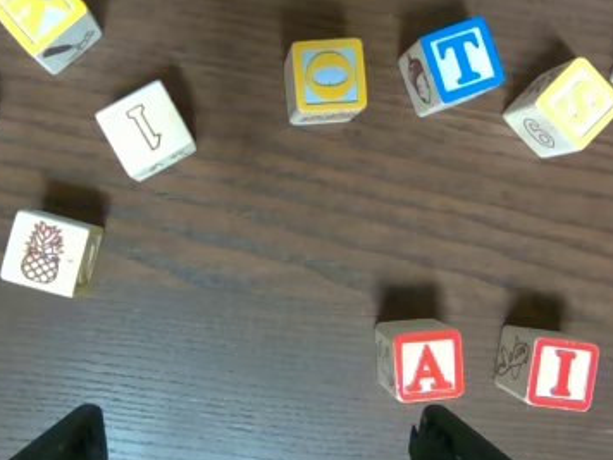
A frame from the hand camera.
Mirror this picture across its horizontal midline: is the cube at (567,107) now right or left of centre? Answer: Right
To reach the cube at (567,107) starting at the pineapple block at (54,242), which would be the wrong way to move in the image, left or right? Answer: Left
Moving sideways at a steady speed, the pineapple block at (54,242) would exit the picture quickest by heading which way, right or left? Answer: Left
